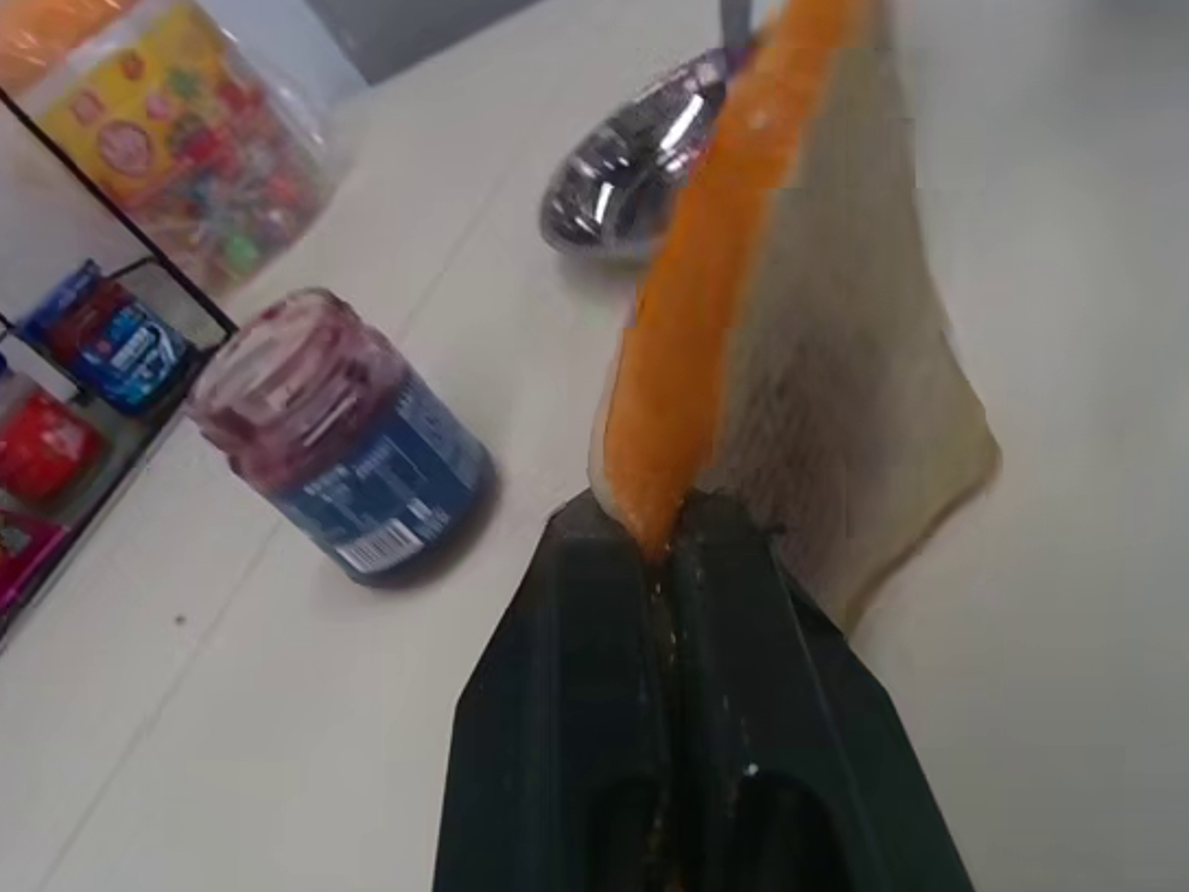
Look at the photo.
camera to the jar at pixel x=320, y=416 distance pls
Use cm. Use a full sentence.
Looking through the camera, the jar at pixel x=320, y=416 is about 22.5 cm away.

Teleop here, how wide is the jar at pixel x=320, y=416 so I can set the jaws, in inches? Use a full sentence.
To grasp the jar at pixel x=320, y=416, the gripper must open about 2.0 in.

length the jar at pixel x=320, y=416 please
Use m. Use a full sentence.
In real life, the jar at pixel x=320, y=416 is about 0.082 m long.

